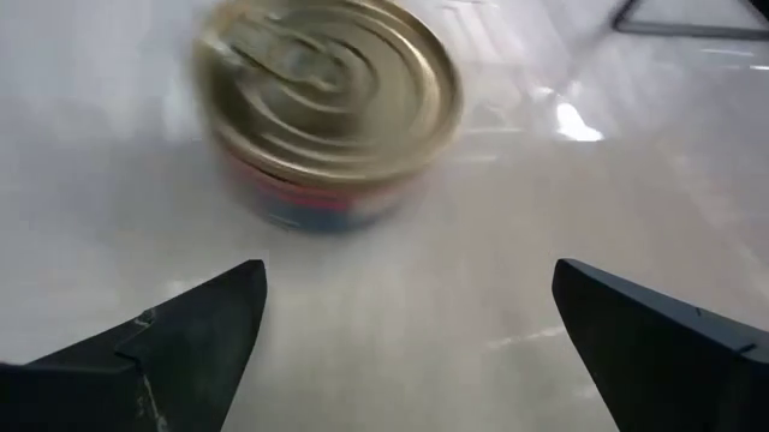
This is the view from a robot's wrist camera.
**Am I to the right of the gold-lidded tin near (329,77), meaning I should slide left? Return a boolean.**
True

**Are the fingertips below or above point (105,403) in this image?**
Above.

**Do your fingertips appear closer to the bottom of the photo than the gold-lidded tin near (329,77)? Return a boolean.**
True.

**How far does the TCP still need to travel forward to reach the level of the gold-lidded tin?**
Approx. 32 mm.

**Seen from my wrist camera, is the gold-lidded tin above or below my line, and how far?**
Up: 54 mm.

